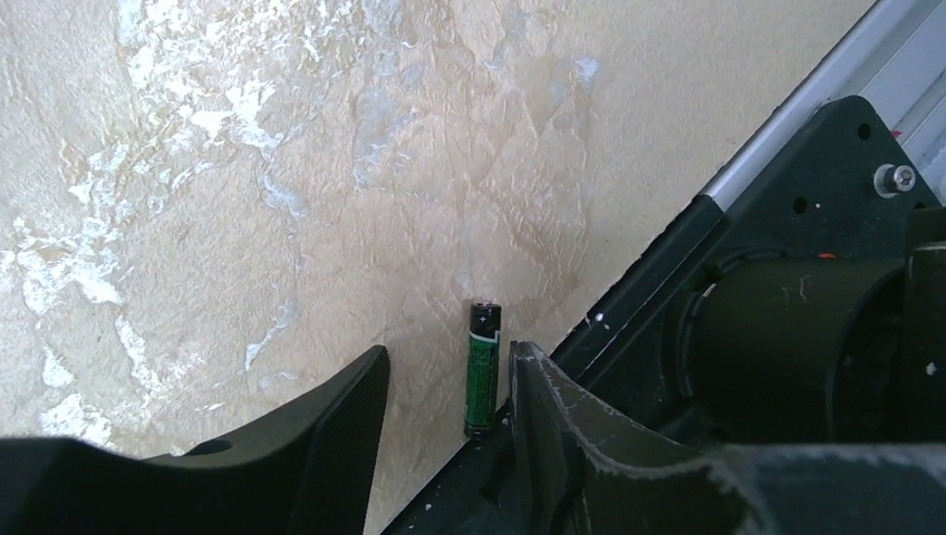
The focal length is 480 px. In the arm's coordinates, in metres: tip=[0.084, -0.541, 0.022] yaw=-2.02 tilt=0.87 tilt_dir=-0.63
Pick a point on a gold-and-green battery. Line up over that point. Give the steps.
Gold-and-green battery: pixel (484, 311)
Where the gripper would land: (449, 346)
Error right in the image ≈ 0.010 m
Error up in the image ≈ 0.011 m
Image right, in the arm's axes = (cos(yaw), sin(yaw)) = (cos(-2.02), sin(-2.02)) = (-0.434, -0.901)
Image up, in the arm's axes = (-sin(yaw), cos(yaw)) = (0.901, -0.434)
Move = error right * image right + error up * image up = 0.010 * (-0.434, -0.901) + 0.011 * (0.901, -0.434) = (0.006, -0.014) m
Target = tip + move = (0.084, -0.541) + (0.006, -0.014) = (0.090, -0.555) m
Distance to move = sqrt(0.006^2 + (-0.014)^2) = 0.015 m
Lined up already (within 0.02 m)? 0.015 < 0.02, so yes
